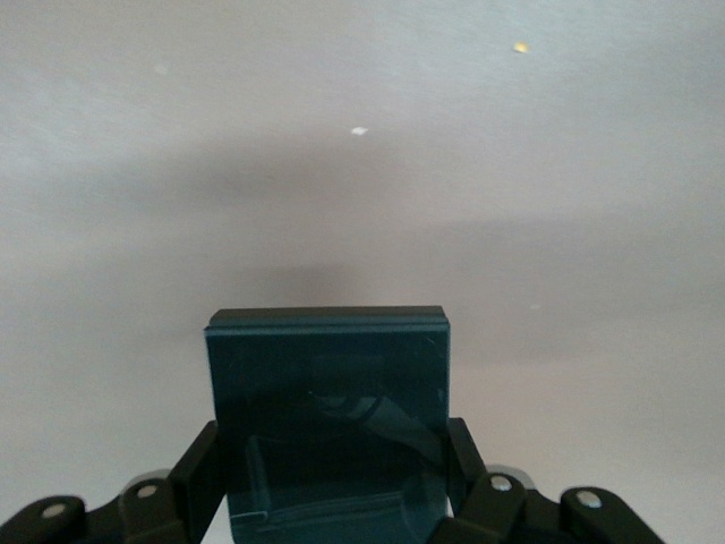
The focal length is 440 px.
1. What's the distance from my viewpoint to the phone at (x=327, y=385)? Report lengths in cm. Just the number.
14
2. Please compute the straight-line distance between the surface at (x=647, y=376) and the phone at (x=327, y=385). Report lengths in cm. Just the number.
22
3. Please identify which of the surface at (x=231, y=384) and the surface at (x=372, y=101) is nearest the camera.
surface at (x=231, y=384)
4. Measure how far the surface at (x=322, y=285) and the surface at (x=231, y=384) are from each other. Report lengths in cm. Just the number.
12
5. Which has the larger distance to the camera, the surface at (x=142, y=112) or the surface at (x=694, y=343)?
surface at (x=694, y=343)
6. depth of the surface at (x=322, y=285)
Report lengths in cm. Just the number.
25
